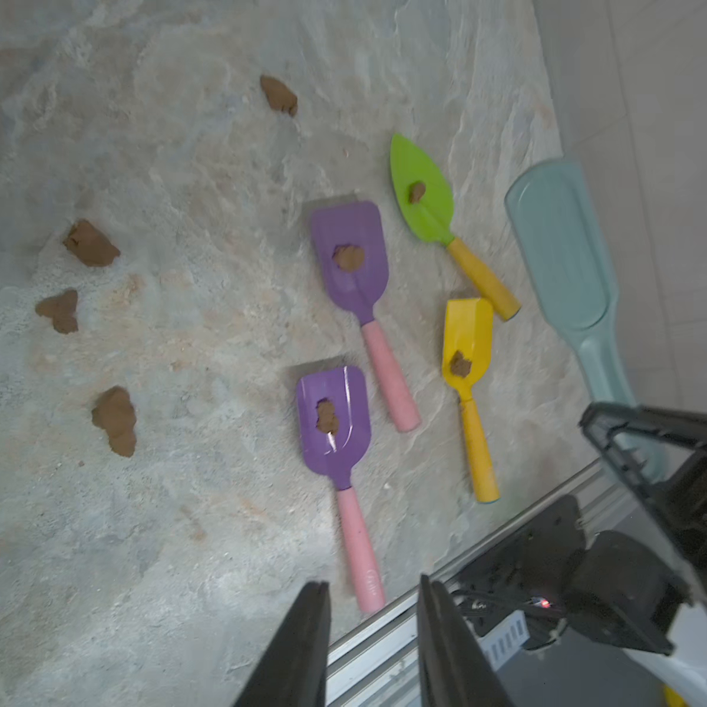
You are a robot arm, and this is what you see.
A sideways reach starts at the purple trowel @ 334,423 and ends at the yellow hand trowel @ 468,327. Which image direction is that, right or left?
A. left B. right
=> B.
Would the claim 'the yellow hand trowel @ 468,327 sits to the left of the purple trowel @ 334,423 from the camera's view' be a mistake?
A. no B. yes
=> B.
